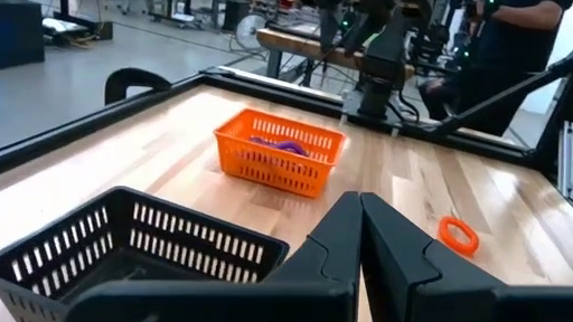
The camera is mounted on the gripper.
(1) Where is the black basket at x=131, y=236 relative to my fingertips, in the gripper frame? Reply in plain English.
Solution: It's 18.0 cm left, 11.8 cm down and 16.4 cm forward.
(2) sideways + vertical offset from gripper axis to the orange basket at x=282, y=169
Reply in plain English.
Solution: Move 7.1 cm left and 11.7 cm down.
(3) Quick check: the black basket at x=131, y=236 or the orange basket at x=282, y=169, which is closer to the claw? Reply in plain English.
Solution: The black basket, it's closer.
